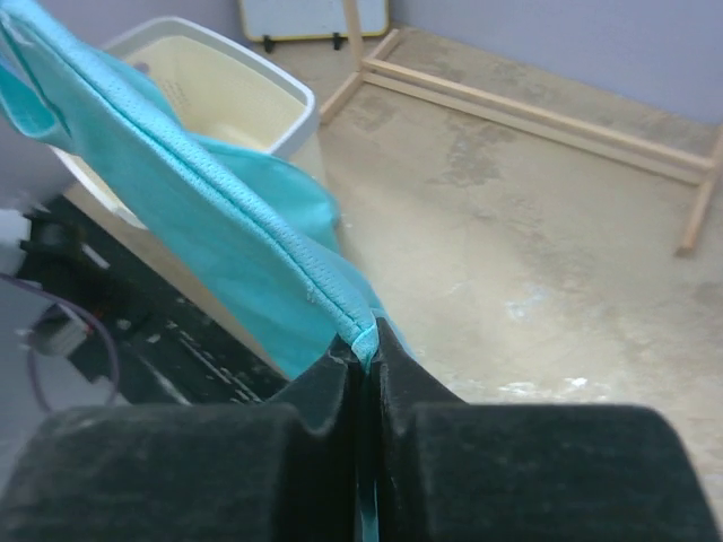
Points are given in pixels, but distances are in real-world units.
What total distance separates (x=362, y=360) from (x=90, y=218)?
2.649 feet

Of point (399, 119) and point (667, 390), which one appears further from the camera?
point (399, 119)

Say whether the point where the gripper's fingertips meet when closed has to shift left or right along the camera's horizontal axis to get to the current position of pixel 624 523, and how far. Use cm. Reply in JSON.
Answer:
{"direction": "right", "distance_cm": 1.8}

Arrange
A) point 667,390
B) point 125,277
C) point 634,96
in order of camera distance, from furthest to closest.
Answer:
point 634,96
point 125,277
point 667,390

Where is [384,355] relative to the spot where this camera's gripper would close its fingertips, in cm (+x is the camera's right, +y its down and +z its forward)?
(0.5, 0.3, -4.5)

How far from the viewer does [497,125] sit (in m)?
0.740

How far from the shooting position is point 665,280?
0.569 m

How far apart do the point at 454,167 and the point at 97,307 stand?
575 mm

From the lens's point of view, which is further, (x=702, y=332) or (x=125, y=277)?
(x=125, y=277)

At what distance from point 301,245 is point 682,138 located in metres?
0.780

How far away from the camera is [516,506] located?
30mm

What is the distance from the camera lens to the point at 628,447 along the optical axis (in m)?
0.032

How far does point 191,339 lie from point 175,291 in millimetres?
90

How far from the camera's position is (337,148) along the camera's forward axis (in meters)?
0.758

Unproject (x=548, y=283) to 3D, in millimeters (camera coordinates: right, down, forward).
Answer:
(237, 9, 586)

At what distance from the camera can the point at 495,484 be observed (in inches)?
1.20

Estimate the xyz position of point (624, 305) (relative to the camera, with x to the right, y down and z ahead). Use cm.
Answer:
(32.4, 3.6, 55.9)

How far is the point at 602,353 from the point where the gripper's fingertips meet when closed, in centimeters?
48.1

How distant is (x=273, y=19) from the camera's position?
894 millimetres

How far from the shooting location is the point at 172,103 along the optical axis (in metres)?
0.748

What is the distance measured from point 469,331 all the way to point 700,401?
26.6 centimetres

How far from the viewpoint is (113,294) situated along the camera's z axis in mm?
645

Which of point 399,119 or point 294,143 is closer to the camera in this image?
point 294,143

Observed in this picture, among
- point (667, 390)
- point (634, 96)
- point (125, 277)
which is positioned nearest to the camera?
point (667, 390)

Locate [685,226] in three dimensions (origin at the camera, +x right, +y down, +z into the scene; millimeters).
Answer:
(437, -70, 606)

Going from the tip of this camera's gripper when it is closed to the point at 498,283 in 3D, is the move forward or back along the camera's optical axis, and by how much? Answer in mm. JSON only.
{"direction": "forward", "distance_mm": 444}

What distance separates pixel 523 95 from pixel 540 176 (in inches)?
7.59
